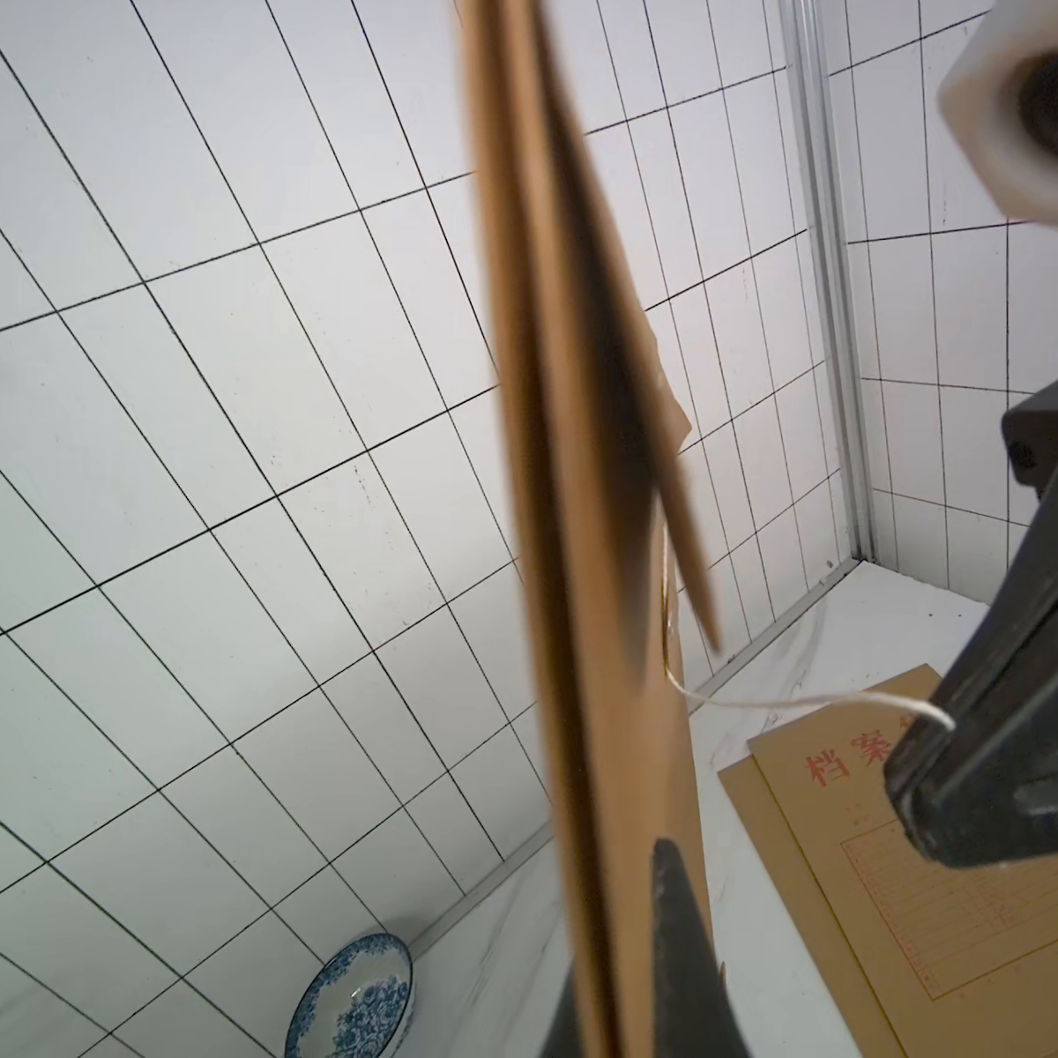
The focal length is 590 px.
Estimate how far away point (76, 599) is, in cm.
42.4
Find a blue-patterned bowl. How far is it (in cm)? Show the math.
Position in the image: (357, 1001)
Edge pixels: (304, 995), (413, 995)
Size in the image = 413 - 304 = 109 px
Physical size: about 10.2 cm
Depth = focal length * physical size / size in the image = 590 * 10.2 / 109 = 55.2 cm
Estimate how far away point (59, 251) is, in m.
0.373
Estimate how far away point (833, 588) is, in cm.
87.6
